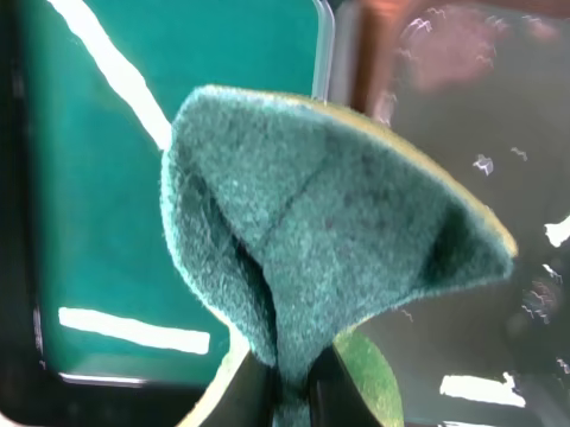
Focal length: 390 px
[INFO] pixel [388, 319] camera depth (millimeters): 249
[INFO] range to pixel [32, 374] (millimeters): 247
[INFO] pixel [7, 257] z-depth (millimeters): 218
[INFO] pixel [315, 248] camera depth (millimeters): 74
